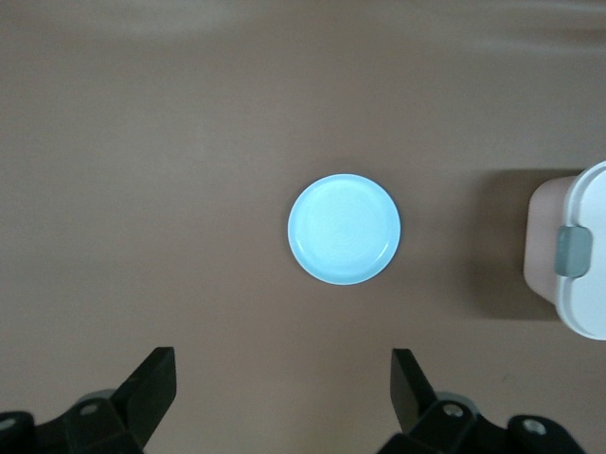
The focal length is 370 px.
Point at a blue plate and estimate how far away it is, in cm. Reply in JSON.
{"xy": [343, 228], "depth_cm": 62.8}
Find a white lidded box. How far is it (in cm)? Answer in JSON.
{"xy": [578, 250], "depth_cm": 46.2}
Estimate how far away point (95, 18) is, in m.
0.61
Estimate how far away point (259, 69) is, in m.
0.61
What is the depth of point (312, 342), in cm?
66.0
